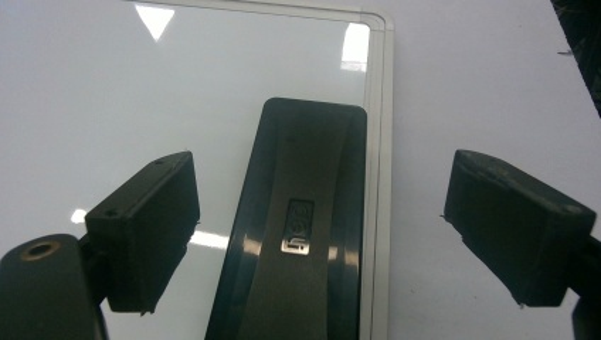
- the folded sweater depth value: Not found
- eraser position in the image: (296, 225)
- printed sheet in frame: No
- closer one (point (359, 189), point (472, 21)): Point (359, 189)
